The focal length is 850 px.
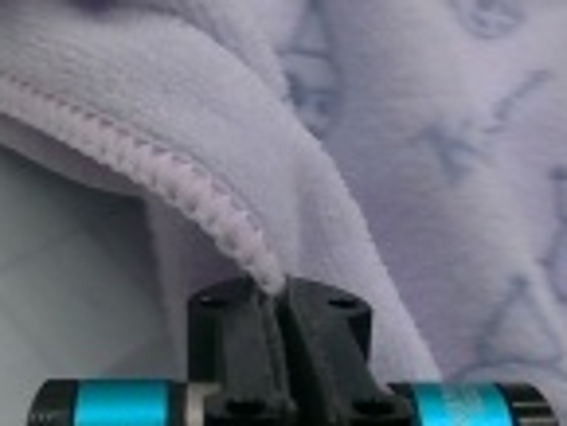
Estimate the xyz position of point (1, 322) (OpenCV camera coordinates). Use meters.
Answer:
(-0.041, 0.016, 0.120)

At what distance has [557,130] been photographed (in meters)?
0.175

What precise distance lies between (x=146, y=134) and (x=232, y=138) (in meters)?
0.011

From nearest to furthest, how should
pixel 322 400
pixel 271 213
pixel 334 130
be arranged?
pixel 322 400
pixel 271 213
pixel 334 130

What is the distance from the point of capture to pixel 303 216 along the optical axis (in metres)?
0.113

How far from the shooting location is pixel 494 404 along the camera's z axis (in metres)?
0.082

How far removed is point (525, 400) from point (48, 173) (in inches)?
3.40

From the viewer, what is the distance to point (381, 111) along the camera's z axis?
0.146m

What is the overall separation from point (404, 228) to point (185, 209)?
0.161 feet

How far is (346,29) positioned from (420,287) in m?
0.051

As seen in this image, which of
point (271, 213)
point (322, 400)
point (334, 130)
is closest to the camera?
point (322, 400)

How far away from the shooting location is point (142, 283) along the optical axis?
131 mm

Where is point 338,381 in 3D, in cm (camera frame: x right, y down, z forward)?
(0.5, 1.6, 7.9)

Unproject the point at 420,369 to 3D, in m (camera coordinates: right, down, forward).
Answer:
(0.017, 0.020, 0.109)

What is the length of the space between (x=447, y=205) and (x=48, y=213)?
6.3cm

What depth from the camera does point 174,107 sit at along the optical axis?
10.3 cm

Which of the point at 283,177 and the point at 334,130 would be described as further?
the point at 334,130

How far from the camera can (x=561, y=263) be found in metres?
0.152

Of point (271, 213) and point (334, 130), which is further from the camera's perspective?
point (334, 130)

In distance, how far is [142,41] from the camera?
0.109 m

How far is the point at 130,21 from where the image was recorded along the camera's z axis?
112 millimetres
